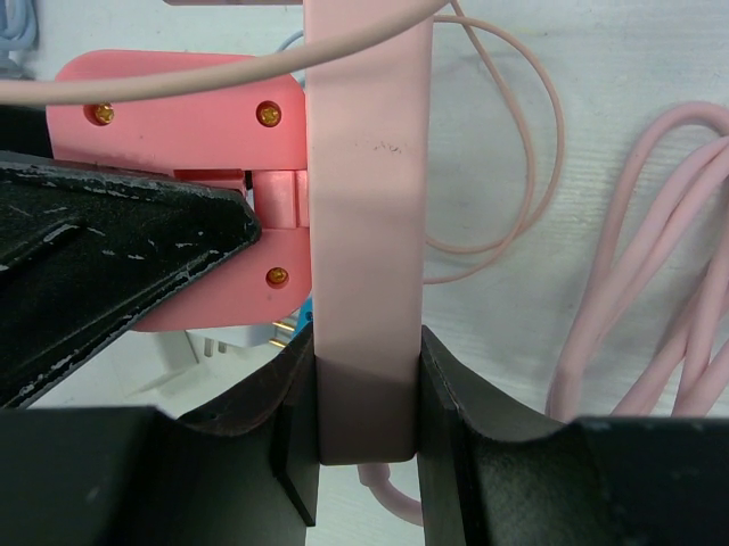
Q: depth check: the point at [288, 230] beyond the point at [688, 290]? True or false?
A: False.
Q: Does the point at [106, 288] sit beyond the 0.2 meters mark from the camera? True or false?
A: False.
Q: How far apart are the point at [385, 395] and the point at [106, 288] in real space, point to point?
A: 0.070 meters.
